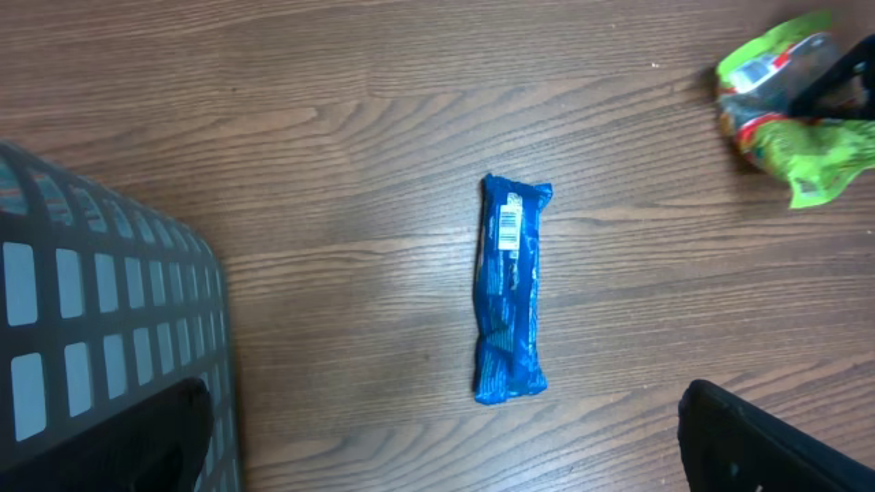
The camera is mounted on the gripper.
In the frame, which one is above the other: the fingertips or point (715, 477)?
the fingertips
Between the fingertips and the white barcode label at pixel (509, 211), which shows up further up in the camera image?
the white barcode label at pixel (509, 211)
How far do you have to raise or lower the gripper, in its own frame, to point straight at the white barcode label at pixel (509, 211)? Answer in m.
down: 0.063 metres
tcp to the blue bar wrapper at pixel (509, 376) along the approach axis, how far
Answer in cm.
21.2 centimetres
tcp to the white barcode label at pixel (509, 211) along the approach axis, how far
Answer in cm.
27.4 centimetres
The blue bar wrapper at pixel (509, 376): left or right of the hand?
right
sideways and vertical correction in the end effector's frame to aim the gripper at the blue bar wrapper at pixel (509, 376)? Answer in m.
right: 0.058 metres, down: 0.185 metres
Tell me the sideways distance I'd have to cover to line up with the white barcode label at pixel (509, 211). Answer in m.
right: 0.058 metres
